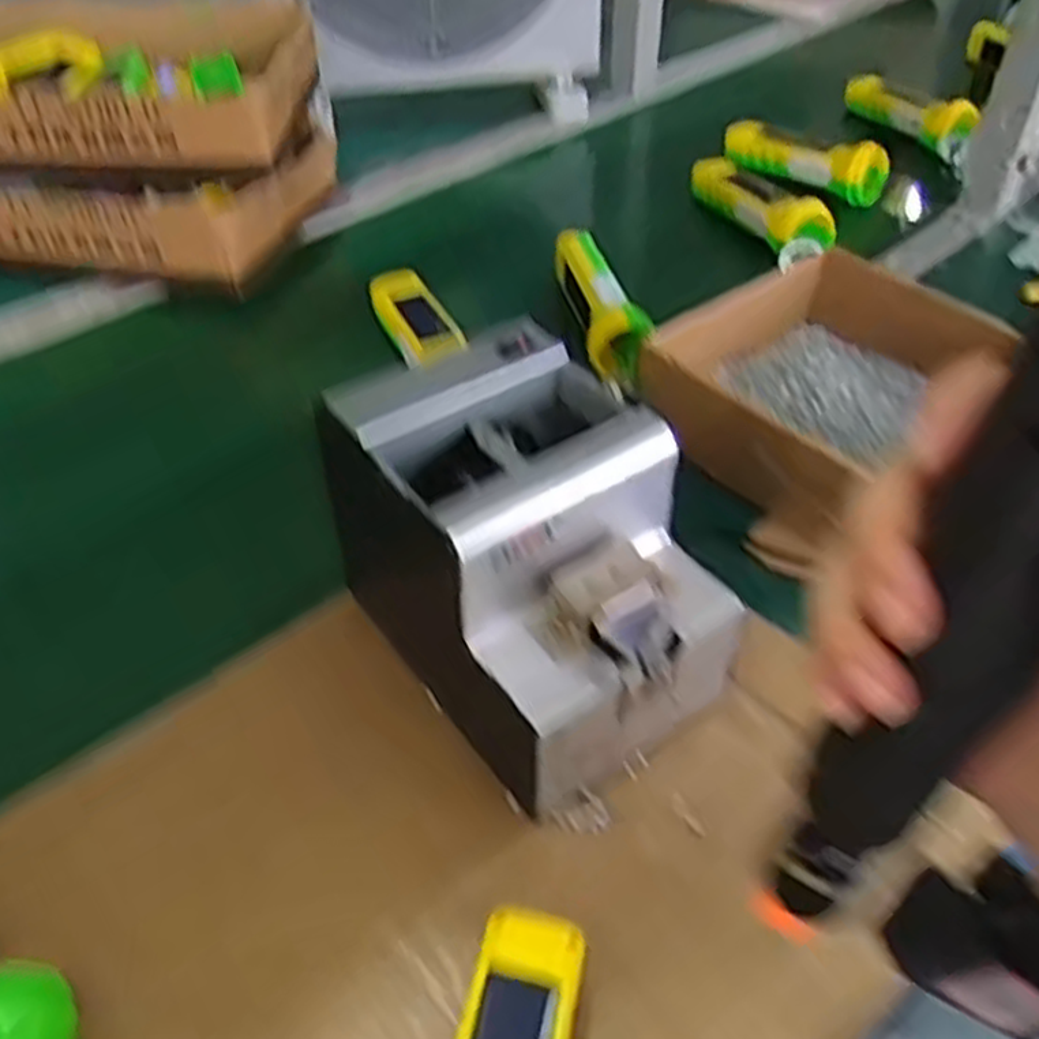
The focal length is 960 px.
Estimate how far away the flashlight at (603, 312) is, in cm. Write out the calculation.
Edge pixels: (568, 228), (633, 393)
Actual size ≈ 14.1 cm
Size in the image = √((633 - 568)² + (393 - 228)²) = 177 px
Depth = focal length · actual size / size in the image = 960 · 14.1 / 177 = 76.5 cm
